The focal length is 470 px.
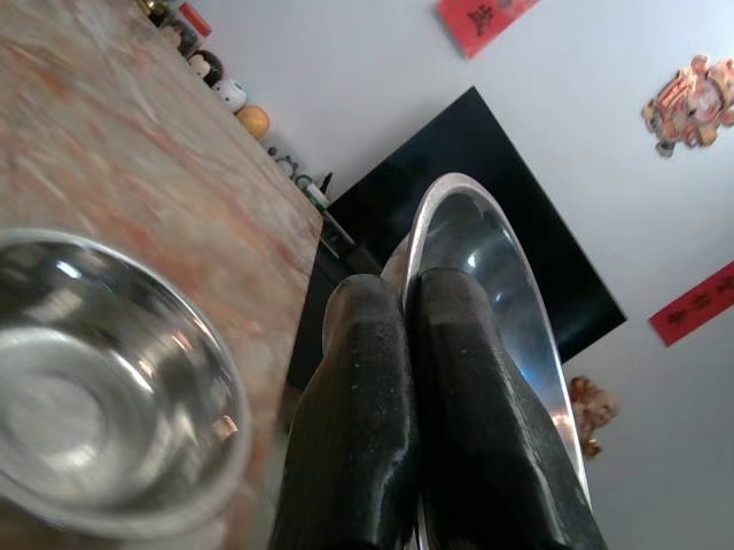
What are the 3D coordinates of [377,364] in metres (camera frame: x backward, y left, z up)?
(-0.064, -0.001, -0.012)

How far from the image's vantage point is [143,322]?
0.261m

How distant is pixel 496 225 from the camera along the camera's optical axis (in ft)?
0.639

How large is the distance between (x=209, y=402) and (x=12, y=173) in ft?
0.582

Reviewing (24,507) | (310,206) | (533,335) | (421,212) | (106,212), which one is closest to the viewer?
(421,212)

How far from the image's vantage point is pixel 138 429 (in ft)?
0.749

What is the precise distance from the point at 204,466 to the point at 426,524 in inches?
7.61

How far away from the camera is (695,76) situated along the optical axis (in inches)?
62.46

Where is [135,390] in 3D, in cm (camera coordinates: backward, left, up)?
(-23.9, 12.1, -6.0)

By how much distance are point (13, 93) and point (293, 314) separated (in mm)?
305

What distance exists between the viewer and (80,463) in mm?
198

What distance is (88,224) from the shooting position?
0.979ft

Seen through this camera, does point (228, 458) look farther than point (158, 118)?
No

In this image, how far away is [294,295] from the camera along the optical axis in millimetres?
559

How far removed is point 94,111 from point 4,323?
0.299m

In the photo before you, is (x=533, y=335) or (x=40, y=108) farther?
(x=40, y=108)

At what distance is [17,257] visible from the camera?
8.58 inches

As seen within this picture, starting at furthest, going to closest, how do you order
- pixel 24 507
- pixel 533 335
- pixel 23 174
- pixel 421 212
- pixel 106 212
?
pixel 106 212, pixel 23 174, pixel 533 335, pixel 24 507, pixel 421 212

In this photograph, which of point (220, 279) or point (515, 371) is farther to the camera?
point (220, 279)

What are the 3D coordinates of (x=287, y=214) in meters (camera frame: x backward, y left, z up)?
(-0.782, 0.142, 0.101)

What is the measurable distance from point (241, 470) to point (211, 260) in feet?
0.796

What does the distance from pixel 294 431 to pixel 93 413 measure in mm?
203

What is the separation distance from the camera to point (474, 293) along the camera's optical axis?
0.288 ft
